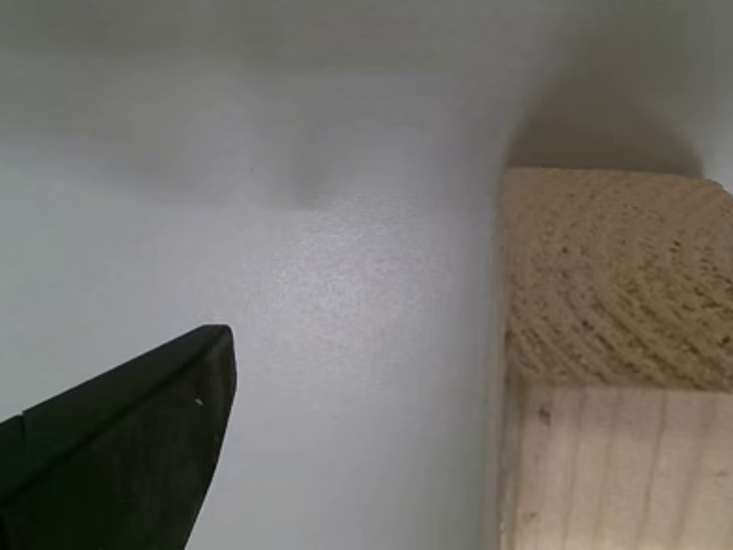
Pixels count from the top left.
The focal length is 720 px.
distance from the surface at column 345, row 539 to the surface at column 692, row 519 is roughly 0.114 metres
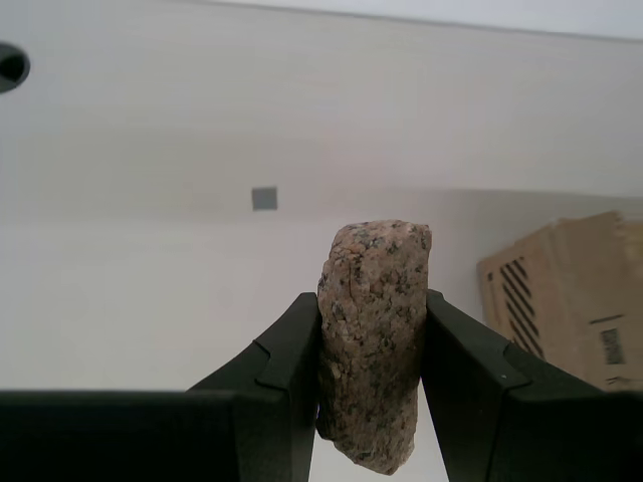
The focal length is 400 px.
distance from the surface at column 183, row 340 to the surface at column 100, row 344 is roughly 0.063 metres
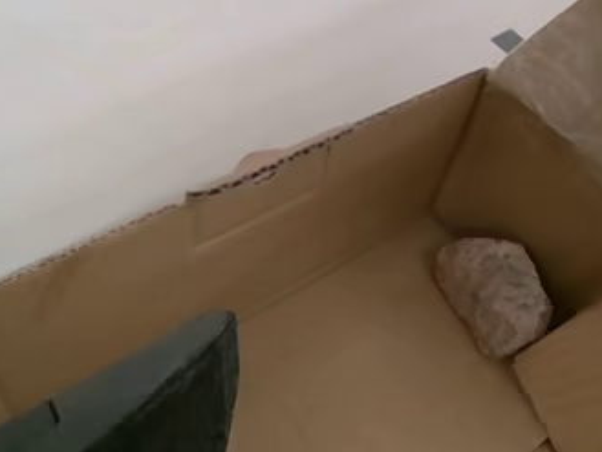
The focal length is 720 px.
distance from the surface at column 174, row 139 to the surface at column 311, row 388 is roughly 0.156 metres
